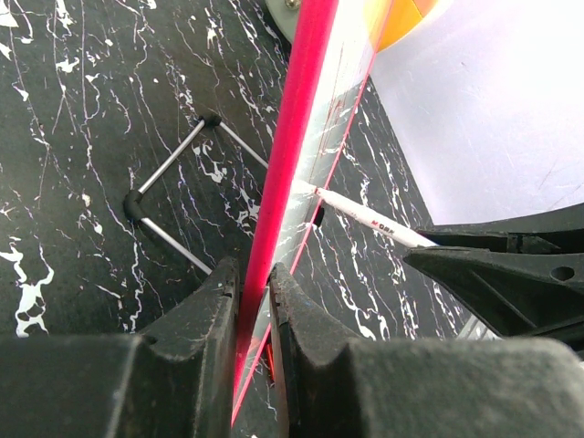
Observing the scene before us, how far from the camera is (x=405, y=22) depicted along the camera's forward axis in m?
0.48

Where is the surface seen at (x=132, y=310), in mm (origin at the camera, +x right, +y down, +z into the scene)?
(-109, 63, 260)

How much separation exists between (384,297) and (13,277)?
0.44m

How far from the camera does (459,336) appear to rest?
27.05 inches

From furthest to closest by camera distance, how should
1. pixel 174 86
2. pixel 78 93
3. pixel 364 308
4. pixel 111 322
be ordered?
pixel 364 308, pixel 174 86, pixel 78 93, pixel 111 322

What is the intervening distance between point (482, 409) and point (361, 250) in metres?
0.51

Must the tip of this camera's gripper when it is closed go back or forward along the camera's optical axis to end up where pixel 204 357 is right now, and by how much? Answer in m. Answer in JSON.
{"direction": "back", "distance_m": 0.085}

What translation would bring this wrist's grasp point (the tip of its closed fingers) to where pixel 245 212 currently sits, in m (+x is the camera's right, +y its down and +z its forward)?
(-0.031, -0.026, 0.236)

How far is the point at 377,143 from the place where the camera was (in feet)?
2.34

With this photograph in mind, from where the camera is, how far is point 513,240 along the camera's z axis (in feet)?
0.77

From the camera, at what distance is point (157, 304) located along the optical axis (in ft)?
0.91

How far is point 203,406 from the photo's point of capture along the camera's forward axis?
62 mm

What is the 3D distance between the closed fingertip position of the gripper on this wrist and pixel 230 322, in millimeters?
49

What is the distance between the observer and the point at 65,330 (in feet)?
0.73

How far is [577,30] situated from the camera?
2.160ft

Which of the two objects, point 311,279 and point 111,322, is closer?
point 111,322

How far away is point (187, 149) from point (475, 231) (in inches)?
9.52

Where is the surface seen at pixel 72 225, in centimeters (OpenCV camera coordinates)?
(-14.5, 0.4, 24.8)

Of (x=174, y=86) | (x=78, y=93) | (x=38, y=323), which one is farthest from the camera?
(x=174, y=86)

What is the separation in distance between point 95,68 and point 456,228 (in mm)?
294

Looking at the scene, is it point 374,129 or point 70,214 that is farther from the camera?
point 374,129

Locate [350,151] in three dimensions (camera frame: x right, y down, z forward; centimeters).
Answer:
(8.9, -10.3, 61.8)

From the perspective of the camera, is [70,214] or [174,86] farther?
[174,86]

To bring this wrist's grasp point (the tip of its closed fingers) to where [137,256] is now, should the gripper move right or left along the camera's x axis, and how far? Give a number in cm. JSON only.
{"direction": "left", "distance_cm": 9.7}

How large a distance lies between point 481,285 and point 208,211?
219mm

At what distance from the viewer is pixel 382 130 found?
76.1 cm

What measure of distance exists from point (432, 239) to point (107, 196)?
8.81 inches
